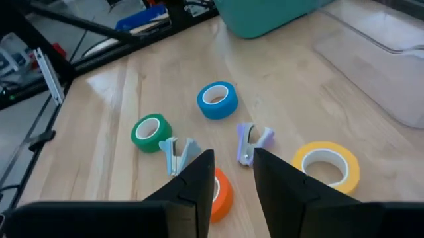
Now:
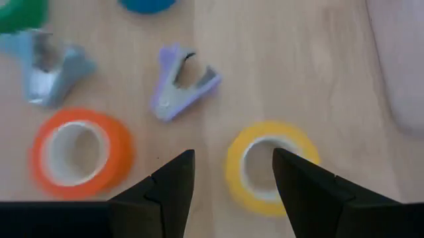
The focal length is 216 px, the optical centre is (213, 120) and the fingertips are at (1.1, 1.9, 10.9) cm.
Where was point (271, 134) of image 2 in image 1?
[314, 149]
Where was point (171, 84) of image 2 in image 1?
[247, 143]
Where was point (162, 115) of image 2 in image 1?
[245, 162]
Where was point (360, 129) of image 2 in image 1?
[381, 135]
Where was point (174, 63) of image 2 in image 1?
[245, 131]
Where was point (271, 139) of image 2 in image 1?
[316, 153]
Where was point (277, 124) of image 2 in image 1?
[316, 142]
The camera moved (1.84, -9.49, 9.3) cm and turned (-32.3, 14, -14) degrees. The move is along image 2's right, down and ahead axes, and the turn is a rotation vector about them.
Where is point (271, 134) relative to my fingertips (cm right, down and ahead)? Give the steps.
Match in image 1: (314, 149)
Lens distortion: small
With the camera's turn undone = (314, 149) rotated by (32.3, -14, 14) degrees = (264, 42)
Shift in y = 42 − 134 = -92 px
Pixels from centre = 42 − 120 = -78 px
Depth = (focal length × move down − pixels from centre × move ahead) / shift = (216 × (-9.49) − (-78) × 9.3) / (-92) = (-2049.84 − (-725.4)) / (-92) = -1324.44 / (-92) = 14.4 cm
Right of the camera = (x − centre x) × depth / focal length = (271 − 213) × 14.4 / 216 = 3.9 cm
Down from the camera = (y − centre y) × depth / focal length = (134 − 120) × 14.4 / 216 = 0.9 cm
Offset = (right, down, depth) − fingertips = (3.9, 0.9, 14.4) − (1.1, 1.9, 10.9) = (2.8, -1.0, 3.5) cm
Between the fingers? no
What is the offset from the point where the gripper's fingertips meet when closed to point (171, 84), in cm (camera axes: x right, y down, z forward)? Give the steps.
Match in image 1: (247, 143)
Lens distortion: small
With the camera's turn undone = (247, 143) rotated by (32.3, -14, 14) degrees = (203, 16)
Shift in y = 16 − 84 = -68 px
Pixels from centre = 16 − 120 = -104 px
Depth = (focal length × move down − pixels from centre × move ahead) / shift = (216 × (-9.49) − (-104) × 9.3) / (-68) = (-2049.84 − (-967.2)) / (-68) = -1082.64 / (-68) = 15.9 cm
Right of the camera = (x − centre x) × depth / focal length = (171 − 213) × 15.9 / 216 = -3.1 cm
Down from the camera = (y − centre y) × depth / focal length = (84 − 120) × 15.9 / 216 = -2.6 cm
Offset = (right, down, depth) − fingertips = (-3.1, -2.6, 15.9) − (1.1, 1.9, 10.9) = (-4.2, -4.5, 5.0) cm
Between the fingers? no
